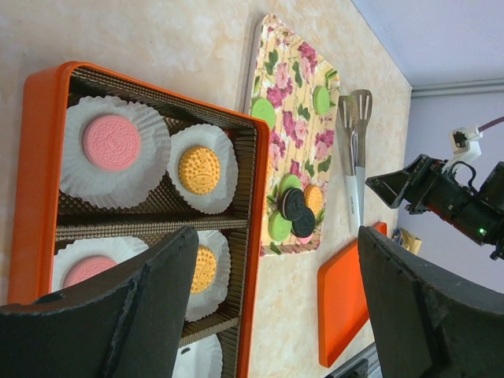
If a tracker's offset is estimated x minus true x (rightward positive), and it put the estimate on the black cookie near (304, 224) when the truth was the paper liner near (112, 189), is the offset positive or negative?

positive

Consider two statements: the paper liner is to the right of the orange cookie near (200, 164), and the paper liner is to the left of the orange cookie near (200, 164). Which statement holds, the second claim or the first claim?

the second claim

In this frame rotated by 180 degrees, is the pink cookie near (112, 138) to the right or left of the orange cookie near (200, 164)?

right

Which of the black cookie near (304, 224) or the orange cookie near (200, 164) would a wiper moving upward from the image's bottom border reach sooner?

the black cookie

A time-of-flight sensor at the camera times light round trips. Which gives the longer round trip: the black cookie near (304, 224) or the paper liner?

the black cookie

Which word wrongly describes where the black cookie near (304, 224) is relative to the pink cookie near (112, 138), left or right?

left

